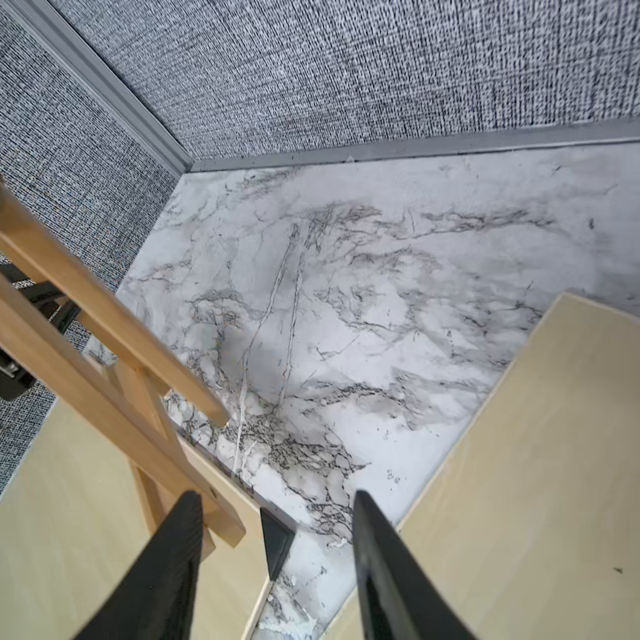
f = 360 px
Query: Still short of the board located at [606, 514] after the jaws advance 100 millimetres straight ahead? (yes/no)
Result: no
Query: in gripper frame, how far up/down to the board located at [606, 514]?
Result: 87 millimetres down
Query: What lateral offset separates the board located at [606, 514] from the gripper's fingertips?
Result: 174 millimetres right
